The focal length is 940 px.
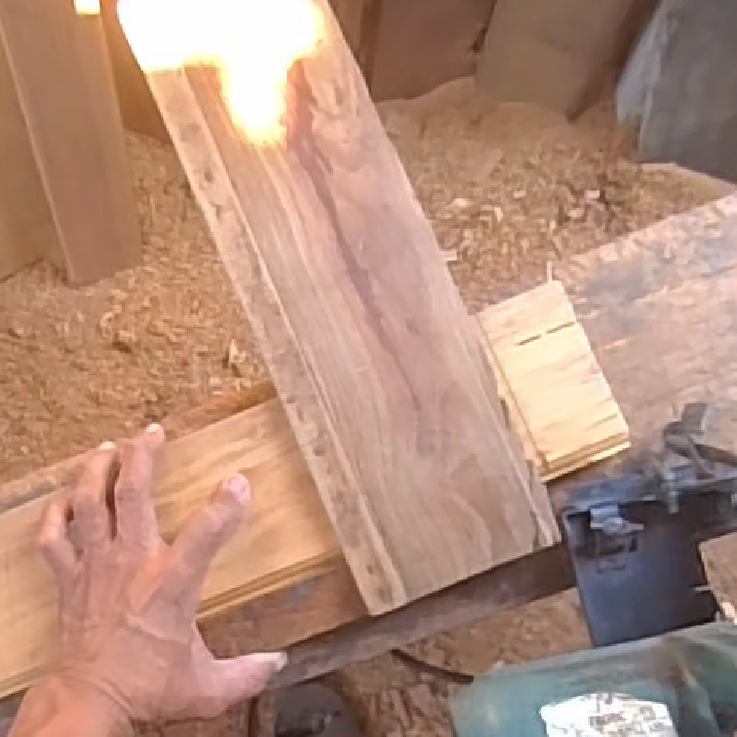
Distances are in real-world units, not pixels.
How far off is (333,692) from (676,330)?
2.469ft

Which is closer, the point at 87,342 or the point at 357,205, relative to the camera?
the point at 357,205

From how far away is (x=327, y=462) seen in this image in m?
0.543

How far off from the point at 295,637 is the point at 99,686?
123 millimetres

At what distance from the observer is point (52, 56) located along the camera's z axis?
0.757 meters

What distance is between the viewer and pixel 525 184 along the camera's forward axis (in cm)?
108.4

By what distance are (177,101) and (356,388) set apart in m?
0.204

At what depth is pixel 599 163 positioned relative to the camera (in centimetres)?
107.6

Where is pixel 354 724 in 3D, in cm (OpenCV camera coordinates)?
(-2.0, 44.2, 117.0)

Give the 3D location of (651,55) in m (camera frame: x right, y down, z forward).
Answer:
(0.262, -0.297, 0.962)

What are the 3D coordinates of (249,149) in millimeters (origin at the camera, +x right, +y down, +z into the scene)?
(-73, -131, 568)

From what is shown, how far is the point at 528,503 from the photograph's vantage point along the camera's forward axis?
0.544m

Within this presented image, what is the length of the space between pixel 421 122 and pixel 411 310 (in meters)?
0.567

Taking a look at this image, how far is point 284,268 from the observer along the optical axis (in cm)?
56.0

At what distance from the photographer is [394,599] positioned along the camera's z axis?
1.764 feet

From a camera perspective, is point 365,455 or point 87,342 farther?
point 87,342

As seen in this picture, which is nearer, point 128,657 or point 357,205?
point 128,657

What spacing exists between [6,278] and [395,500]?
639mm

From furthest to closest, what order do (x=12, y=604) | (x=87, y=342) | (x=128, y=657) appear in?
(x=87, y=342) → (x=12, y=604) → (x=128, y=657)

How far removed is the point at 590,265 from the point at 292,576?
0.260m

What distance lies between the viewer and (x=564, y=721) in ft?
1.398

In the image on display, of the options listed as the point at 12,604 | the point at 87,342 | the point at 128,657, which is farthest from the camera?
the point at 87,342

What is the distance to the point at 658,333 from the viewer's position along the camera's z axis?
0.595m
